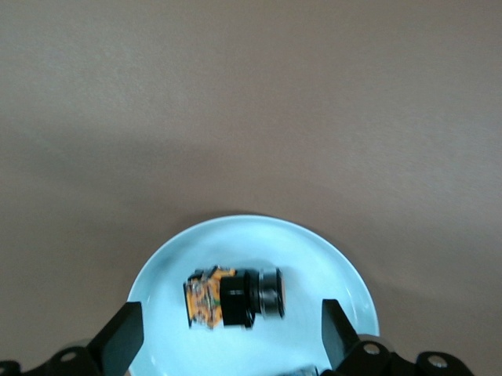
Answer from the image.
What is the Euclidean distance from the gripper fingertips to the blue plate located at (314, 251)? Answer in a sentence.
The gap from the gripper tips to the blue plate located at (314, 251) is around 8.3 centimetres.
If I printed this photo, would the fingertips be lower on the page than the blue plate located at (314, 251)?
Yes.
